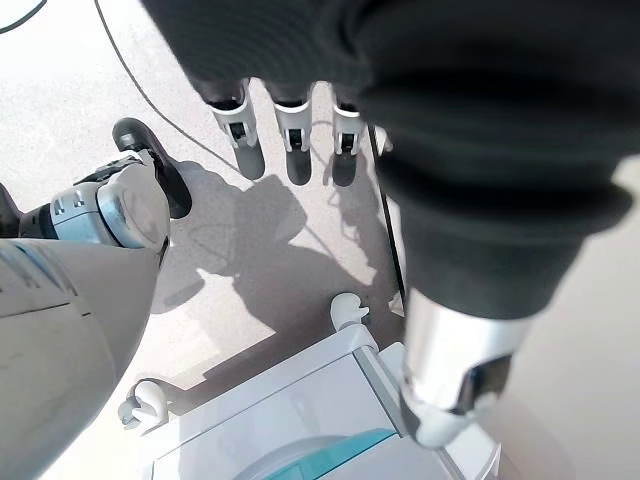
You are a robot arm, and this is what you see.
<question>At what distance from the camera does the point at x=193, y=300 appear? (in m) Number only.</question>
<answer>0.800</answer>
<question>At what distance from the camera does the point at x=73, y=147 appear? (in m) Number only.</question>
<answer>0.603</answer>
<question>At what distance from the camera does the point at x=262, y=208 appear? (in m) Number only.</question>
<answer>0.756</answer>
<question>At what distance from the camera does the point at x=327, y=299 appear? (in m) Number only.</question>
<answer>0.884</answer>
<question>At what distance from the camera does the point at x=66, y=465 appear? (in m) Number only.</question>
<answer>0.900</answer>
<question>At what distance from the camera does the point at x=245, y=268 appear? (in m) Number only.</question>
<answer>0.801</answer>
